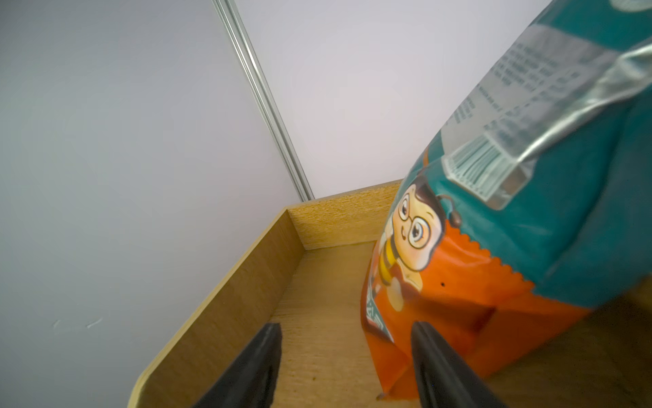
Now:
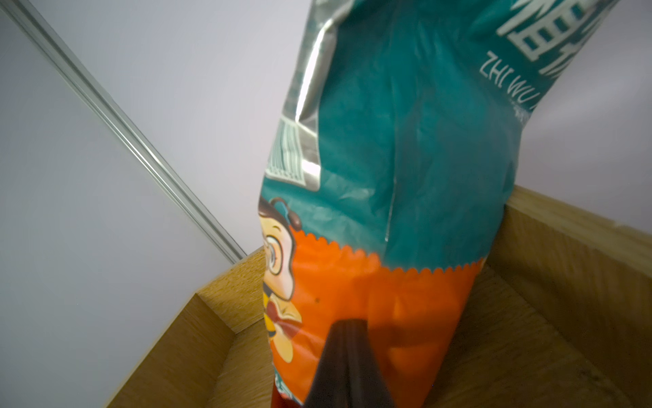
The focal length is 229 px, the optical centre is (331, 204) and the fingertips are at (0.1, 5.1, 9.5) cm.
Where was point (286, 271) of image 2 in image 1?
[427, 250]
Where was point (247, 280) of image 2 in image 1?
[328, 214]
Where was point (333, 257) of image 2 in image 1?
[479, 260]
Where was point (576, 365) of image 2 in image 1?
[613, 378]
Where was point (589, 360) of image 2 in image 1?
[626, 379]
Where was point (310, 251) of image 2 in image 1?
[456, 245]
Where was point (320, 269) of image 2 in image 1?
[461, 263]
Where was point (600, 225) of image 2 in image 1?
out of view
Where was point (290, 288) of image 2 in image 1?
[423, 263]
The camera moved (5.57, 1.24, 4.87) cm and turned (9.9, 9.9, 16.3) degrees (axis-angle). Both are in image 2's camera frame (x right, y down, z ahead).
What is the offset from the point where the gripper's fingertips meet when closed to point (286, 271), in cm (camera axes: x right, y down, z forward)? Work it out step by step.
In image 1: (427, 250)
Lens distortion: small
Without the rotation = (427, 250) rotated by (-9.9, -9.9, -16.3) degrees = (401, 265)
Disparity in x = 401 - 286 = 115 px
Pixels from centre = 401 - 331 = 70 px
Depth = (focal length · move right - pixels from centre · move ahead) / disparity = (229 · 5.57 - 70 · 4.87) / 115 = (1275.53 - 340.9) / 115 = 934.63 / 115 = 8.1 cm
Right of the camera ≈ -1.6 cm
Down from the camera ≈ 2.2 cm
From the fingertips = (right, down, depth) - fingertips = (-1.6, 2.2, 8.1) - (0.1, 5.1, 9.5) = (-1.7, -2.9, -1.4) cm
Would the fingertips close on that exact spot? no
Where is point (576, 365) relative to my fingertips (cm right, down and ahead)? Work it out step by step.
In image 1: (613, 378)
Lens distortion: small, but non-square pixels can throw off triangulation
Estimated depth ≈ 10.2 cm
Right of the camera ≈ 10.9 cm
Down from the camera ≈ 6.7 cm
From the fingertips = (right, down, depth) - fingertips = (10.9, 6.7, 10.2) - (0.1, 5.1, 9.5) = (10.8, 1.6, 0.7) cm
Would the fingertips close on that exact spot? no
